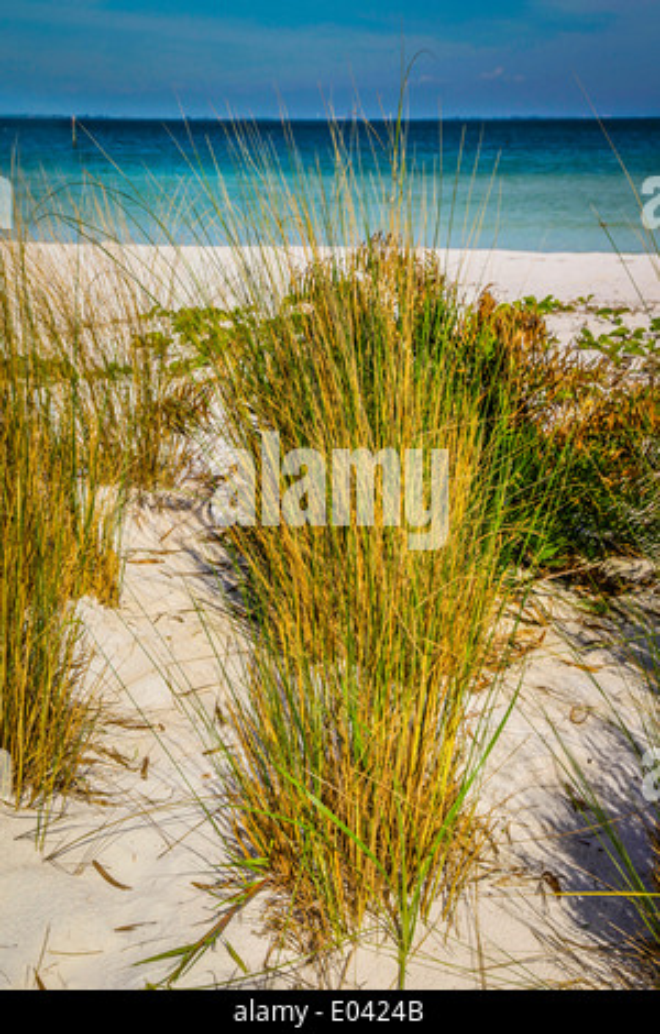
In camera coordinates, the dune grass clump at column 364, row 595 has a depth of 1163 millimeters.
